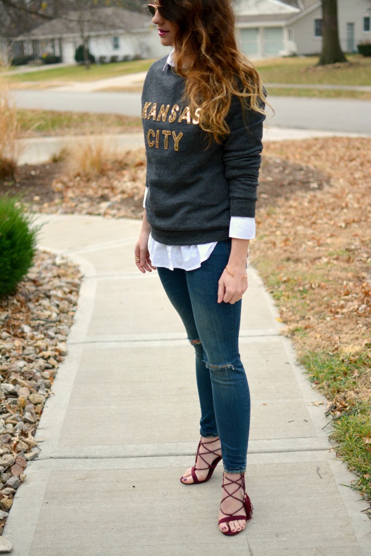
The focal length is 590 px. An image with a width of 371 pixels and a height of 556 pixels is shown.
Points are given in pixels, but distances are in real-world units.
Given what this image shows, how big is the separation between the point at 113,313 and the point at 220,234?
2592mm

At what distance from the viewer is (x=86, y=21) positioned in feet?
37.0

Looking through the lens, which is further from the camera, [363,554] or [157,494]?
[157,494]

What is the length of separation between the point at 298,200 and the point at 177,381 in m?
4.51

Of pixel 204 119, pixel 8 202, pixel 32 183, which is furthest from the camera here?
pixel 32 183

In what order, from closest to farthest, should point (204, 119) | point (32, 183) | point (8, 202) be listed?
point (204, 119)
point (8, 202)
point (32, 183)

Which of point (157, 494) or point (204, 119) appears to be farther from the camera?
point (157, 494)

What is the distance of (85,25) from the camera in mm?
12492

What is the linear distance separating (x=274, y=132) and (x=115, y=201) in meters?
6.89

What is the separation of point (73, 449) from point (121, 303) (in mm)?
1944

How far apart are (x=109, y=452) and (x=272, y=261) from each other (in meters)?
2.99

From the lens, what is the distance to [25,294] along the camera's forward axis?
4688mm

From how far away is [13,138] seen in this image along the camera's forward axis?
8477 millimetres

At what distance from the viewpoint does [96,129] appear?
13.9 metres

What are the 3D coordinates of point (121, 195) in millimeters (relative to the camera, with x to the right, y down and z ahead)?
(-858, -1102, 7918)

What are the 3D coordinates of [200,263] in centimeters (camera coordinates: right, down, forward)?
(5, -5, 214)

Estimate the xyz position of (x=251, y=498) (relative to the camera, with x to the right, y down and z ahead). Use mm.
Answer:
(281, 944, 2529)

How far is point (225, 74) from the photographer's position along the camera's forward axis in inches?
78.7

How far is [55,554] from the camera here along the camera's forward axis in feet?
7.36

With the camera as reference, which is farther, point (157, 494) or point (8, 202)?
point (8, 202)

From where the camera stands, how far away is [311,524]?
7.68 feet

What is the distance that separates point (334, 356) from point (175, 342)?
3.60 ft

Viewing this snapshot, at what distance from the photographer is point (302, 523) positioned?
234 centimetres
